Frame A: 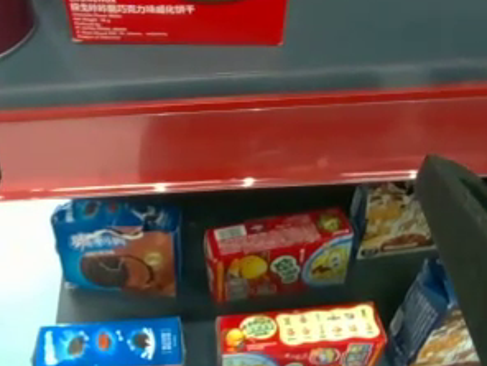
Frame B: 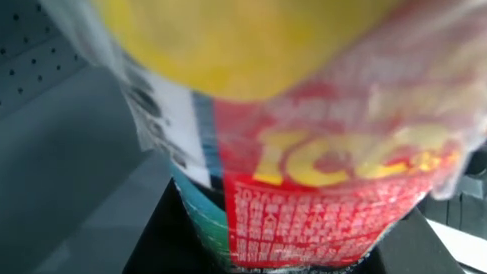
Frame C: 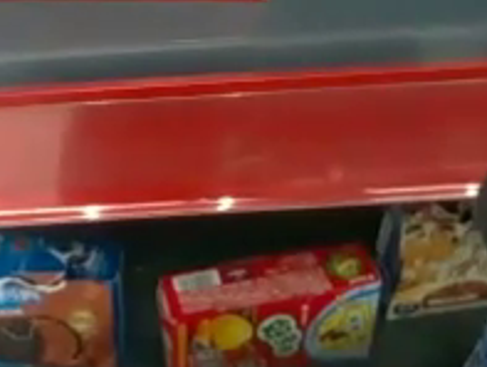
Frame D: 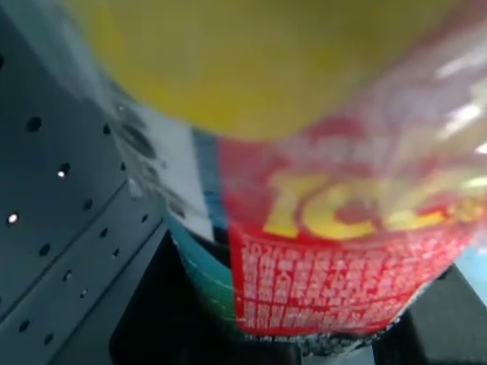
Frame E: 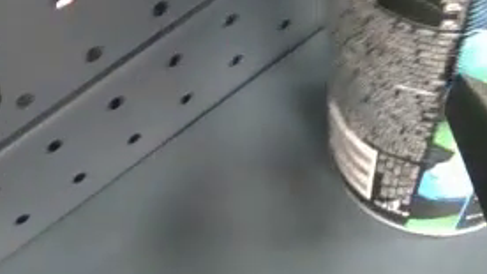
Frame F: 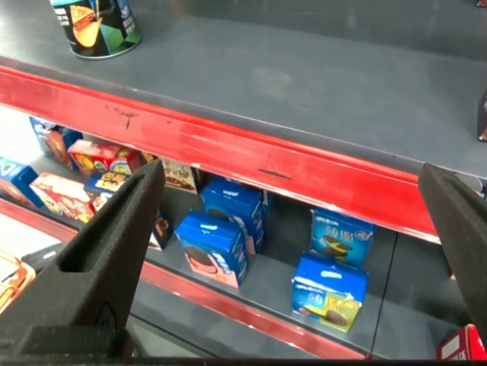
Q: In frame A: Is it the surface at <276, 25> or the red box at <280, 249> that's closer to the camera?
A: The surface at <276, 25>.
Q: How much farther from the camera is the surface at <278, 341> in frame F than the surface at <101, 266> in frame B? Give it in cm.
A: 35.2 centimeters.
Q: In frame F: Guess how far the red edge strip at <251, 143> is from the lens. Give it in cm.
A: 24.5 centimeters.
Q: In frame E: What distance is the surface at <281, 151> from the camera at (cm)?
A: 22.7 centimeters.
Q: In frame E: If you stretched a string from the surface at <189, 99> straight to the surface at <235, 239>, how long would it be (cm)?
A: 5.5 centimeters.
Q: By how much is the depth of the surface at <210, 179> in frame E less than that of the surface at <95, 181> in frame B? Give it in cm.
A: 8.9 centimeters.
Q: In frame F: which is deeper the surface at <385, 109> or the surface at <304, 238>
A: The surface at <304, 238>.
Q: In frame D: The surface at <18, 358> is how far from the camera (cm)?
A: 16.7 centimeters.
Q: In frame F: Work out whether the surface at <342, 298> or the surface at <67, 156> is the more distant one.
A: The surface at <67, 156>.
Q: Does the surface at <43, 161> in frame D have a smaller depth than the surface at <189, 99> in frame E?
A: Yes.
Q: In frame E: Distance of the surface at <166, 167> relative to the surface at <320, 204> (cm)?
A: 5.9 centimeters.
